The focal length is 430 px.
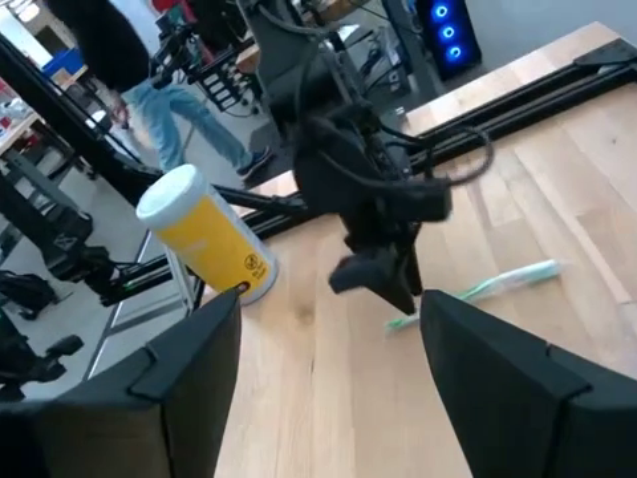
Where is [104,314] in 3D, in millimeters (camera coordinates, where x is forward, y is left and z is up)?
(2735, 1402, -491)

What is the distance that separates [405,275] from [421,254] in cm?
12.4

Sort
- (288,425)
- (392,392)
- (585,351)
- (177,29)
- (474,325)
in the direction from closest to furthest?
(474,325) → (585,351) → (392,392) → (288,425) → (177,29)

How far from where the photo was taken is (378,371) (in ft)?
1.568

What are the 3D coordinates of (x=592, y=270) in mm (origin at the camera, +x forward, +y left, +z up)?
(436, -269, -31)

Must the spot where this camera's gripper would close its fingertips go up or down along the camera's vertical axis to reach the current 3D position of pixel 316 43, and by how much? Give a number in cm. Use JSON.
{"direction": "up", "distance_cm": 19.6}

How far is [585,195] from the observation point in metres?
0.497

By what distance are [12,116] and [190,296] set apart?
4466mm

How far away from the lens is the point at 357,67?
2680mm

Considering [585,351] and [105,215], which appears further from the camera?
[105,215]

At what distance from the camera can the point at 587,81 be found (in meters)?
0.597

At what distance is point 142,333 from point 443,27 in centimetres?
232.7

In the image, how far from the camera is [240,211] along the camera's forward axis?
2.763 feet

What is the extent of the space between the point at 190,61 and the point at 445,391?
7.002ft

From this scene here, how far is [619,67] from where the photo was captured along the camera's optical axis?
0.583 metres

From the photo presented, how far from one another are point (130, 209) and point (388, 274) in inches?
149.95

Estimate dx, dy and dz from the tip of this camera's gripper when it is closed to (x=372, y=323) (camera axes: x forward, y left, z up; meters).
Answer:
(0.418, -0.060, -0.084)

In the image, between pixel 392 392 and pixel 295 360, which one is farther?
pixel 295 360

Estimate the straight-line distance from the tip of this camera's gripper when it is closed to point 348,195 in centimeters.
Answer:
24.9

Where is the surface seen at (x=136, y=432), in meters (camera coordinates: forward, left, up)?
(0.048, 0.021, -0.022)

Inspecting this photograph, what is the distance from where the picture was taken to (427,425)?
41.2 centimetres

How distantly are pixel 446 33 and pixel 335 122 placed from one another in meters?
2.294

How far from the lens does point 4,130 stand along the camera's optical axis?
12.813ft

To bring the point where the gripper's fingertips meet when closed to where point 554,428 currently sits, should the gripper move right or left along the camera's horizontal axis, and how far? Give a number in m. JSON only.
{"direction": "right", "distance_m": 0.029}

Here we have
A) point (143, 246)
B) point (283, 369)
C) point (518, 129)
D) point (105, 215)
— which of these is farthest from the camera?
point (105, 215)

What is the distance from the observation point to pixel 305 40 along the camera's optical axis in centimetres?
39.5
